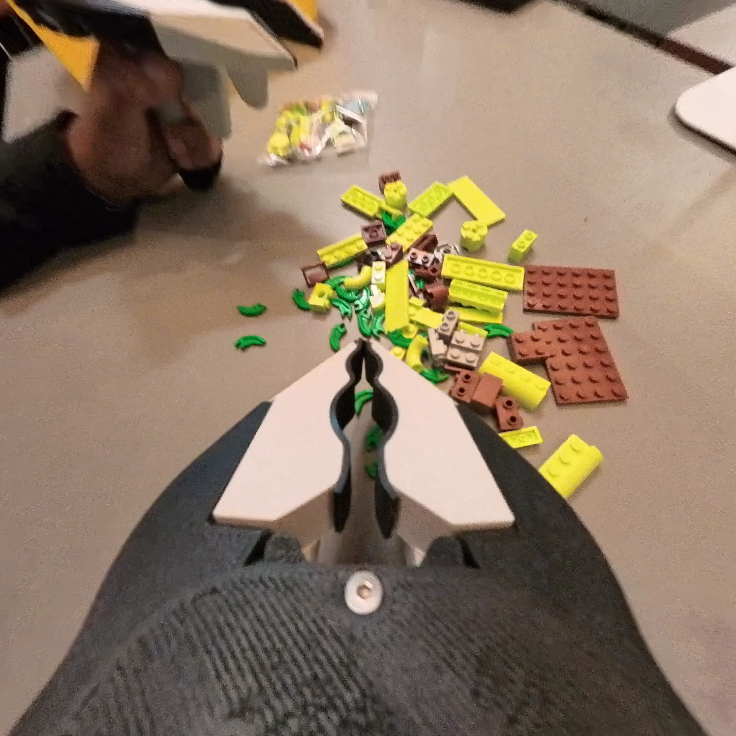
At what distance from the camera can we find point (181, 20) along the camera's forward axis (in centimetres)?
14.8

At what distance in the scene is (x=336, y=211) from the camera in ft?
0.794

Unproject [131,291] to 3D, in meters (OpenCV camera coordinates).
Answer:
(-0.172, -0.056, 0.234)

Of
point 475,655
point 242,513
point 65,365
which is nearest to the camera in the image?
point 475,655

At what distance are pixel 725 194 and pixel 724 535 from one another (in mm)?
206

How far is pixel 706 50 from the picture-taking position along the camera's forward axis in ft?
0.866

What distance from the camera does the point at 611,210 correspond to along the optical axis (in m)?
0.208

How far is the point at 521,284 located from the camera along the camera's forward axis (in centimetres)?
18.9

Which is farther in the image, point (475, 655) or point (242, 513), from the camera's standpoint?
point (242, 513)

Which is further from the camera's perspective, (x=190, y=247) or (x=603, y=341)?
(x=190, y=247)

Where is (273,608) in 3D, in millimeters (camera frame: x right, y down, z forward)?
(-14, 36, 47)

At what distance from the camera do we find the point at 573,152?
235 millimetres

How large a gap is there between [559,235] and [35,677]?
1.166 ft

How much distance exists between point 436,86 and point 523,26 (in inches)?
4.79

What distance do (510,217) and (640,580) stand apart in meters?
0.207

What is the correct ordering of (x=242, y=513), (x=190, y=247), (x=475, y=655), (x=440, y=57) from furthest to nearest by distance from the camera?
(x=440, y=57) → (x=190, y=247) → (x=242, y=513) → (x=475, y=655)

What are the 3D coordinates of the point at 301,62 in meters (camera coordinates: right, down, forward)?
(-0.070, -0.326, 0.345)

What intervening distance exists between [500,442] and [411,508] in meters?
0.030

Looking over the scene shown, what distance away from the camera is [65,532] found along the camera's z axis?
165 mm

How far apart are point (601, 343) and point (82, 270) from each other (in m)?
0.361

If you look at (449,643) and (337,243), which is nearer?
(449,643)

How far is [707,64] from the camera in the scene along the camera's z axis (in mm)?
262

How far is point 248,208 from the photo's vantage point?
0.841 feet
